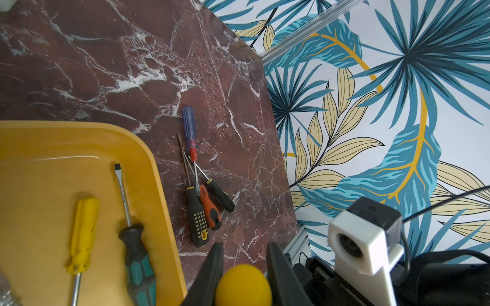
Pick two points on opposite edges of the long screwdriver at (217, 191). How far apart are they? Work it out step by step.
Actual size ≈ 12.1 cm
Opposite edges: (196, 164), (233, 211)
Size in pixels = sqrt((233 - 196)^2 + (211 - 164)^2) = 60 px
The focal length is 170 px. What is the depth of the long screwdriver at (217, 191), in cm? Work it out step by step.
Depth = focal length * actual size / size in pixels = 170 * 12.1 / 60 = 34.3 cm
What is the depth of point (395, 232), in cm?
12.4
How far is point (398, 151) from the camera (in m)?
0.553
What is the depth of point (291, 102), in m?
0.760
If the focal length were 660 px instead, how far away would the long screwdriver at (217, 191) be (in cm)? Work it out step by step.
Depth = focal length * actual size / size in pixels = 660 * 12.1 / 60 = 133.1 cm
